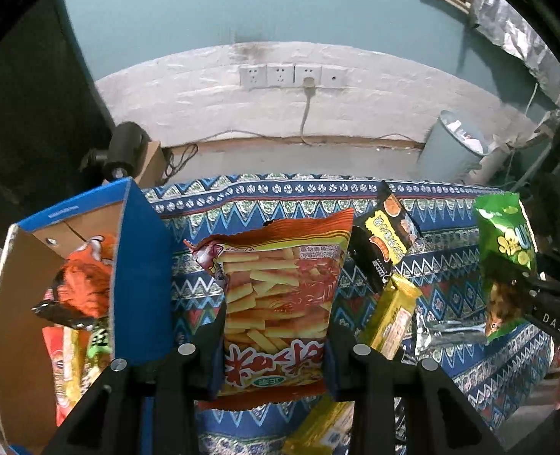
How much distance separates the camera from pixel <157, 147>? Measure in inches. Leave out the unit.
29.5
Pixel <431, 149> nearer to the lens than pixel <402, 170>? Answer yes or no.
Yes
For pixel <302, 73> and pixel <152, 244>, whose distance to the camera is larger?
pixel <302, 73>
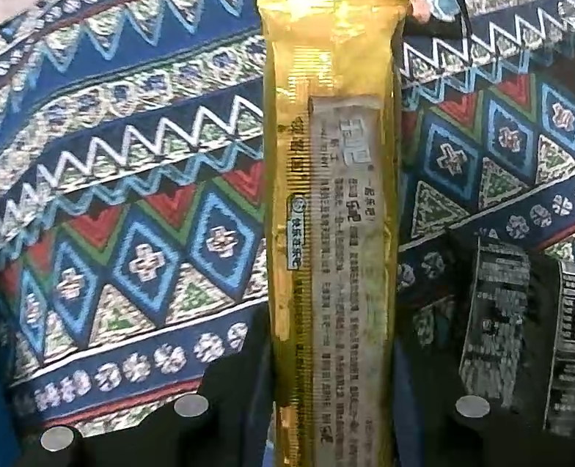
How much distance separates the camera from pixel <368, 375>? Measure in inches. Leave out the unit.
3.9
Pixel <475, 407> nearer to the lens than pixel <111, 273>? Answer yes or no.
Yes
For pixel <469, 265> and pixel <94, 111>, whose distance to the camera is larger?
pixel <94, 111>
